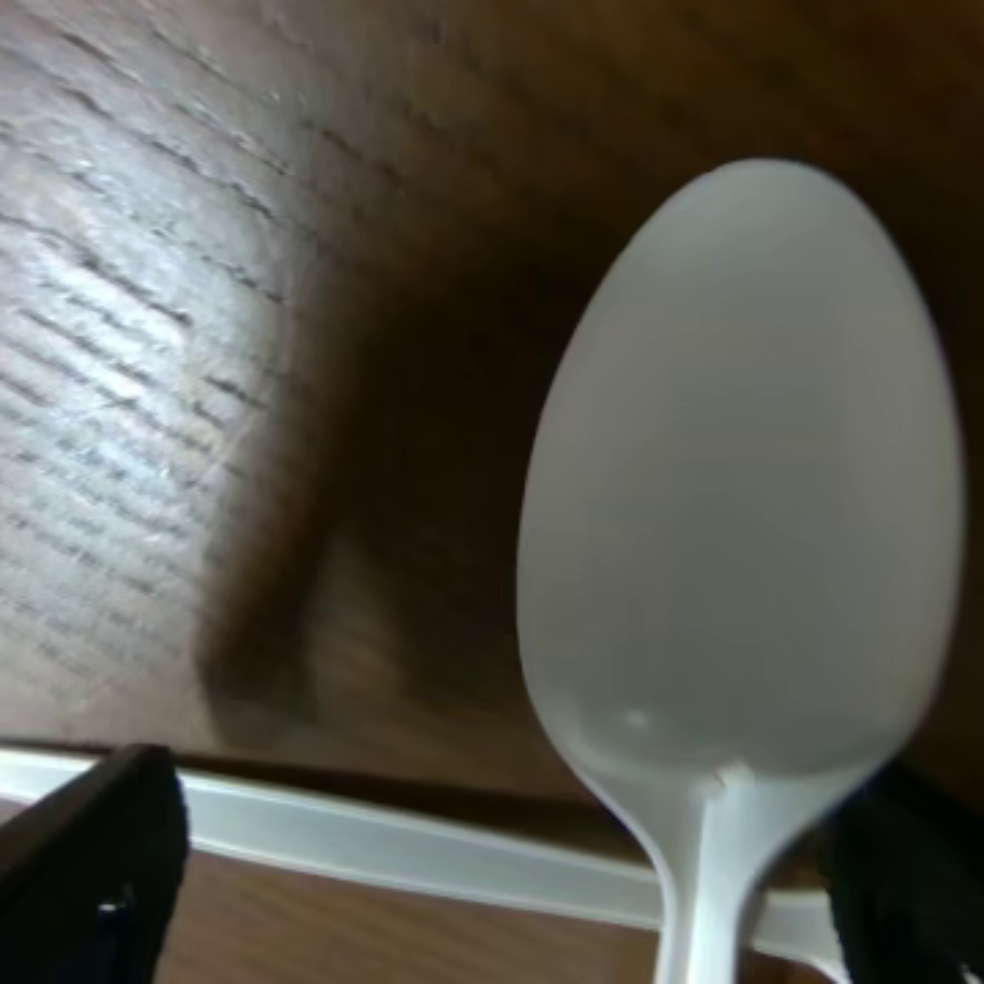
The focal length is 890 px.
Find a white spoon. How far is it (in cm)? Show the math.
Pixel: (739, 561)
Edges: (520, 572), (955, 572)
Size in pixels = 955 - 520 = 435 px
Real size: about 3.6 cm
Depth = focal length * real size / size in pixels = 890 * 3.6 / 435 = 7.4 cm
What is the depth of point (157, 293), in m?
0.076
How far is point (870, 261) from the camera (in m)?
0.065
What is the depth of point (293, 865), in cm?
11.7
